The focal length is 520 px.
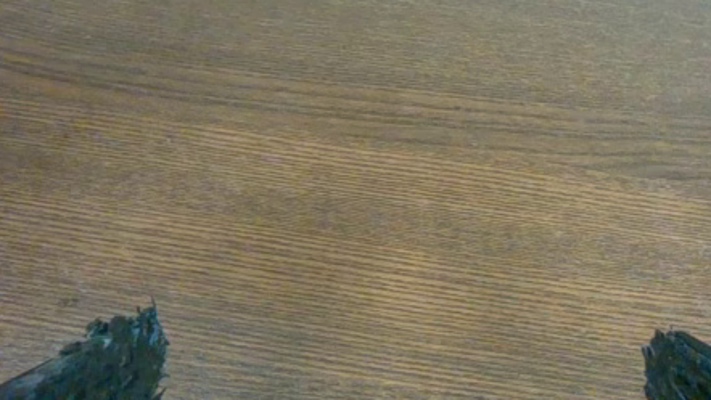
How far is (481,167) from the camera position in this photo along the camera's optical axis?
0.727 ft

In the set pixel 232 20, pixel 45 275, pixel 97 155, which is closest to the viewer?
pixel 45 275

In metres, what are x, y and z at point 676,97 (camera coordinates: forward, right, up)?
(0.240, 0.160, 0.051)

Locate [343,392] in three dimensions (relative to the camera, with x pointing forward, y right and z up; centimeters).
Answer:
(17.9, -0.3, -6.4)

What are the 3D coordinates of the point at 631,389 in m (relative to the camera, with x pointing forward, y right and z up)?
(0.174, 0.096, -0.066)

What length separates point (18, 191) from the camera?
22.2cm

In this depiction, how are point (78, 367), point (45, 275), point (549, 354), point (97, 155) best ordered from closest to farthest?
1. point (78, 367)
2. point (549, 354)
3. point (45, 275)
4. point (97, 155)

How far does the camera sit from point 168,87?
0.249m

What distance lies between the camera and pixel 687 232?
203 mm

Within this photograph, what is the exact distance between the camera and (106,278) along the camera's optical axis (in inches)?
7.96

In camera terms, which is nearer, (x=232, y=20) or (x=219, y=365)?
(x=219, y=365)

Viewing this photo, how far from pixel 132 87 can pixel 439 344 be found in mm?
179

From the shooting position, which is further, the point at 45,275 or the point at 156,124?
the point at 156,124

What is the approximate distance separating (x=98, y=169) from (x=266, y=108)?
2.84 inches

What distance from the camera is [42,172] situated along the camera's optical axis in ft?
0.743

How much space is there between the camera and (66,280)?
0.665ft

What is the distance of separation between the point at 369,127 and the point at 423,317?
0.292ft

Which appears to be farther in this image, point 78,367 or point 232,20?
point 232,20

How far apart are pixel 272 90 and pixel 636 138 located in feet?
0.560

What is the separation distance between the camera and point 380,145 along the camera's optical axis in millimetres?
229

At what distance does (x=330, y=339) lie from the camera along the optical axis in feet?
0.616

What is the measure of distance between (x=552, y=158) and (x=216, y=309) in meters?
0.151

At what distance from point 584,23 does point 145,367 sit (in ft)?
0.869
